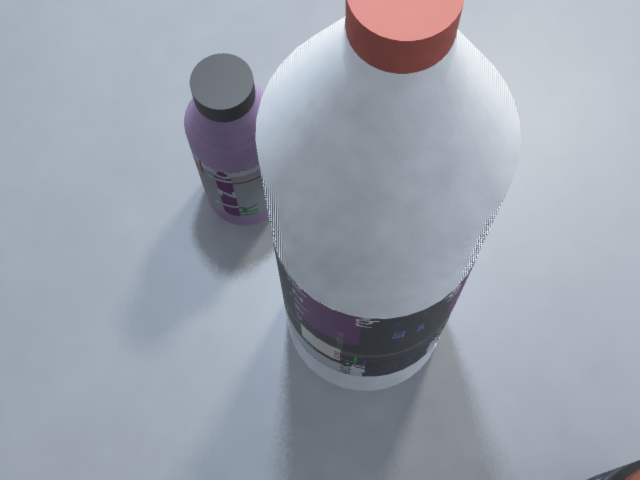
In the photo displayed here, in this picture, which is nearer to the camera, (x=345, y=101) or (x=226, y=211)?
(x=345, y=101)

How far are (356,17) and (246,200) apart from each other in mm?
285

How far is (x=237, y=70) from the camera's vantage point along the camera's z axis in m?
0.430

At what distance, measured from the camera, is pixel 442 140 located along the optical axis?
26.3 centimetres

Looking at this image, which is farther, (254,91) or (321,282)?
(254,91)

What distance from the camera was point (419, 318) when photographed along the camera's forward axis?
1.226ft

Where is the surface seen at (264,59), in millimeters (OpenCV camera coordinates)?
(-35, -114, 580)

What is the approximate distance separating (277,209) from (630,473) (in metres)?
0.215

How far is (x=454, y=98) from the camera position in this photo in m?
0.257

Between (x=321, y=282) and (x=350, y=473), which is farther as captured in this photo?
(x=350, y=473)

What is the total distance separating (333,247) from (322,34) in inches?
2.63

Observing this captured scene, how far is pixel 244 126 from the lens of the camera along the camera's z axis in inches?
17.47

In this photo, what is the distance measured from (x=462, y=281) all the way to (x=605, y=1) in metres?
0.308

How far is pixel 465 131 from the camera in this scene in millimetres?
267

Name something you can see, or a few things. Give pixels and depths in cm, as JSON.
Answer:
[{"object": "bottle", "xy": [382, 183], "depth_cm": 26.9}]

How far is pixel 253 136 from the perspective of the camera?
0.451 m

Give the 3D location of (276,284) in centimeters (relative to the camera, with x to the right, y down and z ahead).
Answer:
(-2.5, 2.6, 52.9)

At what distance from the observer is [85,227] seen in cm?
54.2
